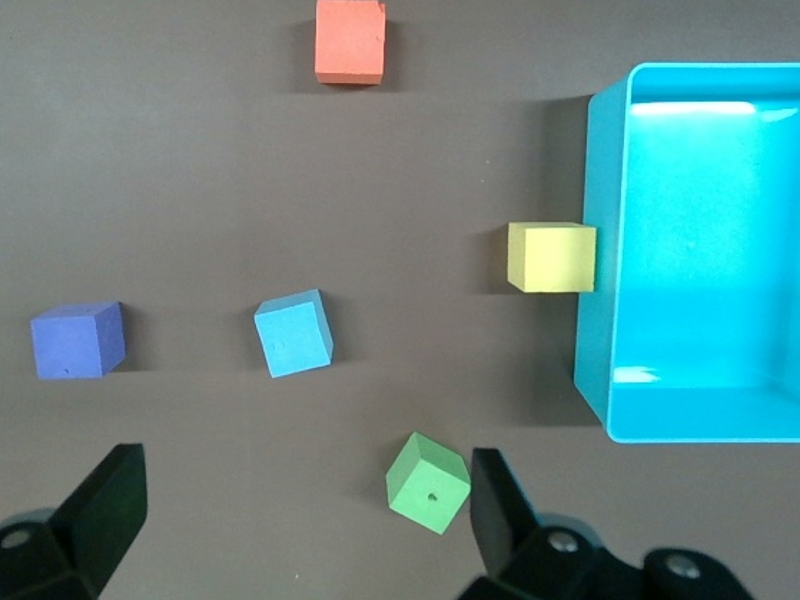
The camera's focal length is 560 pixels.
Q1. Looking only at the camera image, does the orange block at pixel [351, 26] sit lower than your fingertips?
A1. No.

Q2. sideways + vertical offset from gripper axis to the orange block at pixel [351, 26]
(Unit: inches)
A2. The in-plane displacement from the gripper axis to the orange block at pixel [351, 26] amounts to 0.6 inches to the right and 8.7 inches up.

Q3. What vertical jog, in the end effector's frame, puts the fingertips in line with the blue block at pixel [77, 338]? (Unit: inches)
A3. In the end effector's frame, the vertical correction needed to align with the blue block at pixel [77, 338] is 2.2 inches down.

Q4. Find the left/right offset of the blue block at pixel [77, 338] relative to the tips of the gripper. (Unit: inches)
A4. 9.5 inches to the left to line up with the blue block at pixel [77, 338].

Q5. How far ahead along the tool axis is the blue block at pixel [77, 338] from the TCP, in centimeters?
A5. 35.1 centimeters.

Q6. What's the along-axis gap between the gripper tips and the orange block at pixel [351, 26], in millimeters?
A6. Close to 335 millimeters.

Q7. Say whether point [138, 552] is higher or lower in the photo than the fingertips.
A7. Point [138, 552] is lower in the photo.

